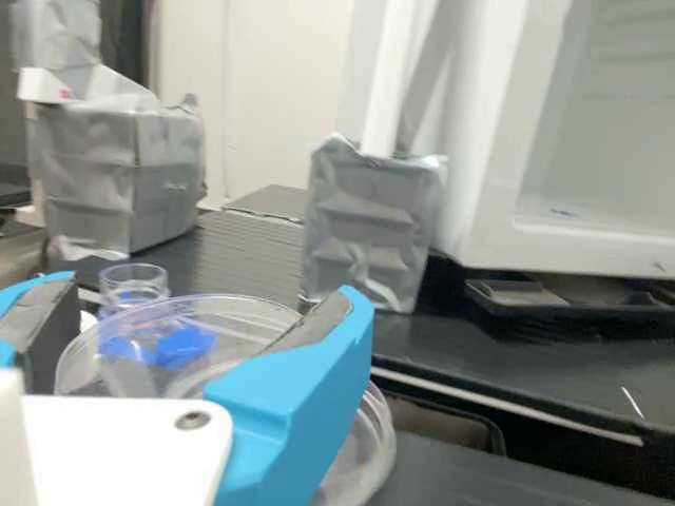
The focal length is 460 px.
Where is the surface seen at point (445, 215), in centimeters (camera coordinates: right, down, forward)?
(8.1, -2.9, 35.8)

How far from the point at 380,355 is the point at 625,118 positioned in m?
0.467

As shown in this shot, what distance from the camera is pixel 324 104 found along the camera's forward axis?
1.214 m

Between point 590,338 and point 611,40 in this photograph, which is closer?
point 590,338

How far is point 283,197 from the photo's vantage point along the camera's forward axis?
742mm

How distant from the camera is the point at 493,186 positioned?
1.071 ft

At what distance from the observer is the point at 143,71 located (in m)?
1.292

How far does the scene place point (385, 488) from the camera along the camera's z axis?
0.599 feet

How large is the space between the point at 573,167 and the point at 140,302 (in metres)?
0.566

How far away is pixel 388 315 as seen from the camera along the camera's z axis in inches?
13.39

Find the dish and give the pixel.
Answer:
(364,454)

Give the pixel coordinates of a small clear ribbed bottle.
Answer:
(135, 284)

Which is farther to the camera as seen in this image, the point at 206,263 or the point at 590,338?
the point at 206,263

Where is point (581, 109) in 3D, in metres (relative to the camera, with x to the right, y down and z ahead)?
(0.313, -0.188, 0.608)

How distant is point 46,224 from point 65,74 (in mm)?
122

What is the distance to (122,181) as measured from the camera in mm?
371

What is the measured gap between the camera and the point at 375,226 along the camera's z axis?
328 mm

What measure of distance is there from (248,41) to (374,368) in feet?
3.800

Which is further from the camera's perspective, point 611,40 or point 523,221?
point 611,40
